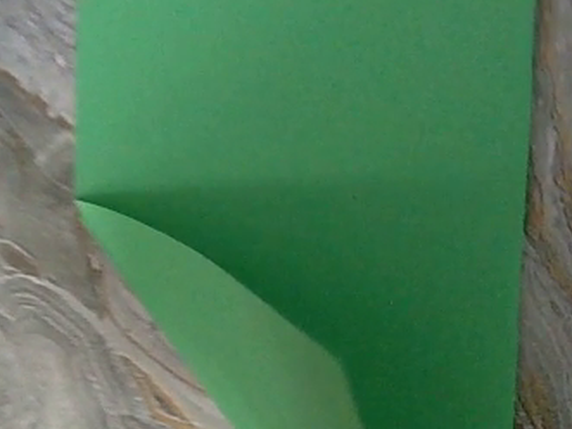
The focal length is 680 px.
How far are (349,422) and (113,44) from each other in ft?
0.318

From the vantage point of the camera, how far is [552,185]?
0.115 metres

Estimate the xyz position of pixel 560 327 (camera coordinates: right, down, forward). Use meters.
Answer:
(0.046, 0.019, 0.114)

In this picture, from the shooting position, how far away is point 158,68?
14.9 centimetres

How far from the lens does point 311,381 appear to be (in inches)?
5.18

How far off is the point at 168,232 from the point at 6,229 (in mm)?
49

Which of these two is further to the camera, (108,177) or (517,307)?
(108,177)

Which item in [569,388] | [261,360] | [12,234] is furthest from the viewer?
[12,234]

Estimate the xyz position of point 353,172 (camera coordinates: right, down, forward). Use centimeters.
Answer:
(1.2, -0.8, 13.0)

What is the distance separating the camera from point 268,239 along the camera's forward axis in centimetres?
13.6

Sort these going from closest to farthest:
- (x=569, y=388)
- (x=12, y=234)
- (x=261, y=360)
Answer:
(x=569, y=388) → (x=261, y=360) → (x=12, y=234)

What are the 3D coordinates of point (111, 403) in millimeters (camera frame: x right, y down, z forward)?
(-41, 44, 152)

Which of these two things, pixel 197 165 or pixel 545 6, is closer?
pixel 545 6

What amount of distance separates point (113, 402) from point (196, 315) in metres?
0.031

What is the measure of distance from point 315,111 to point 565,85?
0.144 ft

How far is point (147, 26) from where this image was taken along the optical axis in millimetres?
150

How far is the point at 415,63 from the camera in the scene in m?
0.126

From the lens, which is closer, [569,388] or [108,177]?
[569,388]

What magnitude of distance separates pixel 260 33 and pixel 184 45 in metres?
0.018

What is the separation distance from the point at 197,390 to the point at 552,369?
7.1 centimetres

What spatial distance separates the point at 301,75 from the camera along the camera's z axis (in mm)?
135

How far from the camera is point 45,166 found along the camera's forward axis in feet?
0.530

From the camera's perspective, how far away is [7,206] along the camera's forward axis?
167 millimetres
